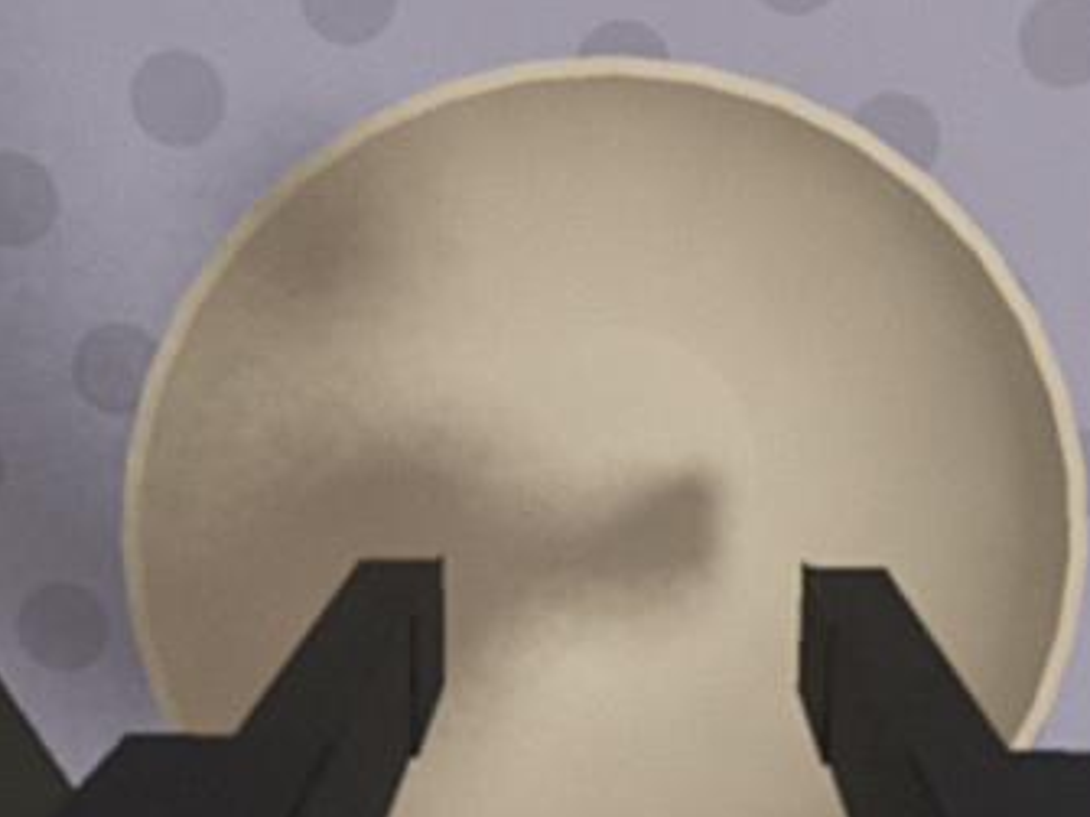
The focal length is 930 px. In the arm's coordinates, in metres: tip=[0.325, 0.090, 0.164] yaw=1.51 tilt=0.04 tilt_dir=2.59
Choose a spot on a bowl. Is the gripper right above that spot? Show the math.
Bowl: at (606, 493)
Going straight down, the gripper lands at: (617, 501)
Error right in the image ≈ -0.003 m
Error up in the image ≈ 0.002 m
Image right, in the arm's axes = (cos(yaw), sin(yaw)) = (cos(1.51), sin(1.51)) = (0.061, 0.998)
Image up, in the arm's axes = (-sin(yaw), cos(yaw)) = (-0.998, 0.061)
Move = error right × image right + error up × image up = -0.003 × (0.061, 0.998) + 0.002 × (-0.998, 0.061) = (-0.002, -0.003) m
Target = tip + move = (0.325, 0.090) + (-0.002, -0.003) = (0.323, 0.087) m
Length of the move = √((-0.002)² + (-0.003)²) = 0.004 m
Lined up (within 0.02 m)? 0.004 < 0.02, so yes
